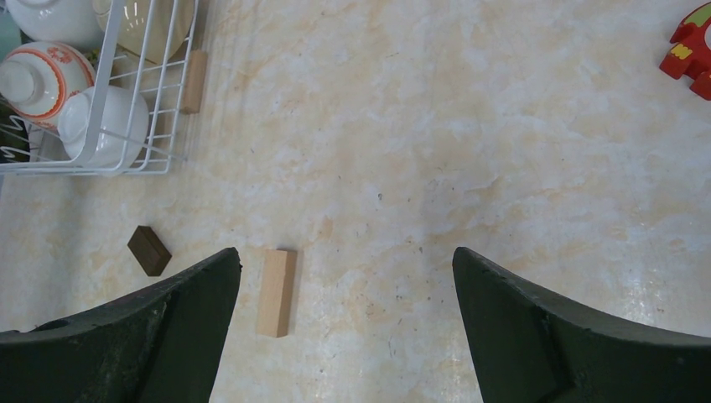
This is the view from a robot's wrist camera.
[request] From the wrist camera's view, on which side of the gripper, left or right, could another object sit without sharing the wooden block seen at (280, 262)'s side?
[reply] Right.
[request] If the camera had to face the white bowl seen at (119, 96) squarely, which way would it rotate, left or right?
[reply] Left.
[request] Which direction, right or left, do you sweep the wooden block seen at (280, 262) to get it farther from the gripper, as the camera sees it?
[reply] Left.
